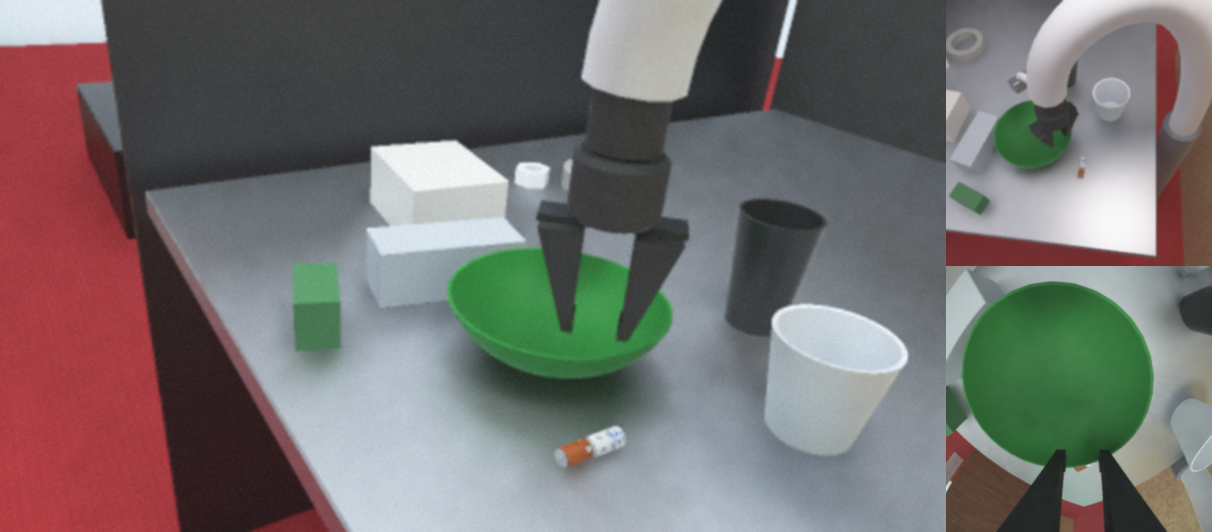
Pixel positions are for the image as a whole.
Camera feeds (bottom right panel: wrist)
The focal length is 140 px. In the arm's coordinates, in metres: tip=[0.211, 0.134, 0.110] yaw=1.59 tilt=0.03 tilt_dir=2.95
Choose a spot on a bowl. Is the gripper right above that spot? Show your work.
Bowl: at (1057, 373)
Going straight down, the gripper lands at: (1082, 430)
Offset right in the picture ≈ -0.027 m
Offset up in the picture ≈ 0.066 m
Picture right, in the arm's axes = (cos(yaw), sin(yaw)) = (cos(1.59), sin(1.59)) = (-0.019, 1.000)
Picture up, in the arm's axes = (-sin(yaw), cos(yaw)) = (-1.000, -0.019)
Move = offset right * picture right + offset up * picture up = -0.027 * (-0.019, 1.000) + 0.066 * (-1.000, -0.019) = (-0.065, -0.028) m
Target = tip + move = (0.211, 0.134) + (-0.065, -0.028) = (0.146, 0.106) m
Length of the move = sqrt((-0.065)^2 + (-0.028)^2) = 0.071 m
Lined up (within 0.02 m)? 0.071 >= 0.02, so no
